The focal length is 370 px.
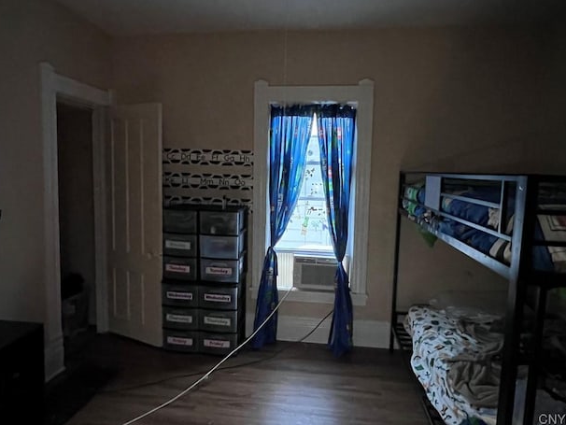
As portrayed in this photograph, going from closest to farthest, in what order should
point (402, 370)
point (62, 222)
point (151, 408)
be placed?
point (151, 408) → point (402, 370) → point (62, 222)

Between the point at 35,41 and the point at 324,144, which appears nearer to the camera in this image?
the point at 35,41

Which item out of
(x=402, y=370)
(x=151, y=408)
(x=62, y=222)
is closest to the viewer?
(x=151, y=408)

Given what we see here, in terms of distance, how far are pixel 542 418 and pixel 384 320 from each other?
178cm

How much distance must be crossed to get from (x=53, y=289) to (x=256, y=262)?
4.96ft

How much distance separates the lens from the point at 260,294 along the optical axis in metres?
3.15

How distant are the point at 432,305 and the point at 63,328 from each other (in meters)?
3.00

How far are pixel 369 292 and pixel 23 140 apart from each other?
2739mm

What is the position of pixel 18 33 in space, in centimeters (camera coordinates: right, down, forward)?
(-160, -108, 223)

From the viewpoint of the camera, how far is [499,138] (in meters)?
2.91

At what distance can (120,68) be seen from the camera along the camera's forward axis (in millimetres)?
3196

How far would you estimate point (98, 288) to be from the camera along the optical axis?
3.34m

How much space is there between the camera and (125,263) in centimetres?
317

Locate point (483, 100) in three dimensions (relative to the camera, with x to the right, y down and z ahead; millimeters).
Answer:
(1561, -874, 2897)

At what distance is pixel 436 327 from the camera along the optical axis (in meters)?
2.32

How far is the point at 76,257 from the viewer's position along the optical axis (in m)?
3.41

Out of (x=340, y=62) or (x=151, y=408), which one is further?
(x=340, y=62)

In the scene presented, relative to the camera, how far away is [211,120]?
3.14 metres

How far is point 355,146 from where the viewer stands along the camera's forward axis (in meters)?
3.04

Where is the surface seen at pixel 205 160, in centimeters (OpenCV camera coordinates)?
(-66, -45, 317)

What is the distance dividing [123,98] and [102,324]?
6.61ft

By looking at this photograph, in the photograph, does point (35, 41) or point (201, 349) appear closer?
point (35, 41)

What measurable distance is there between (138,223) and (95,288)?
2.76 feet
